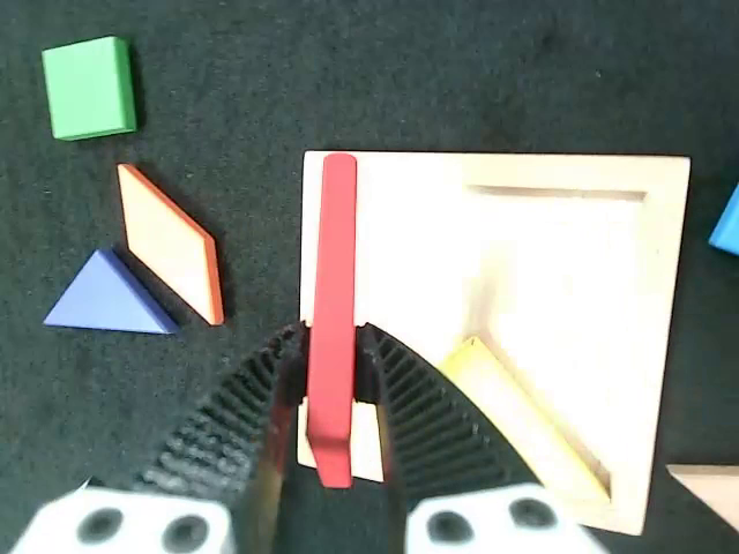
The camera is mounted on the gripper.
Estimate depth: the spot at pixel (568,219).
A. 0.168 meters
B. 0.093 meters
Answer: A
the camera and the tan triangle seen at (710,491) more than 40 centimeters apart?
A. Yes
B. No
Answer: B
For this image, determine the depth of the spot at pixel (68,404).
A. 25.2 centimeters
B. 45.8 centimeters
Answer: A
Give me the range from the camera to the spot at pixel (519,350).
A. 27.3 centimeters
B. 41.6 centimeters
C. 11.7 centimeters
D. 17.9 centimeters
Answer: D
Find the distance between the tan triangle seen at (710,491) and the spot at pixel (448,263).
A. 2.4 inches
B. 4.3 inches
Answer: B
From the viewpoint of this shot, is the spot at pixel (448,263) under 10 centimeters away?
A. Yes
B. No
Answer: B
